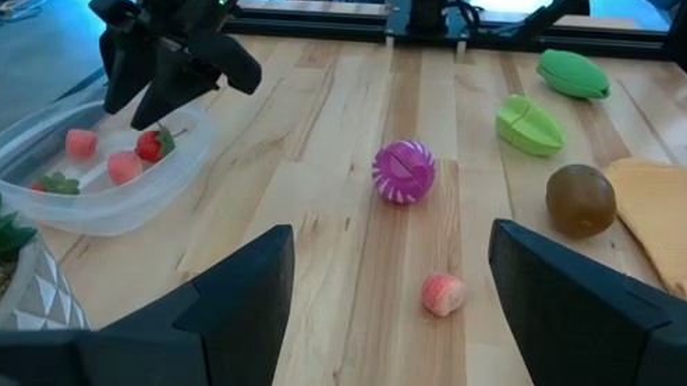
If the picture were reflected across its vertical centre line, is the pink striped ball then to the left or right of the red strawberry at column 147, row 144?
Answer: left
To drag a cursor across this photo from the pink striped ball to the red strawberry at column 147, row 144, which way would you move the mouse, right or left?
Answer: left
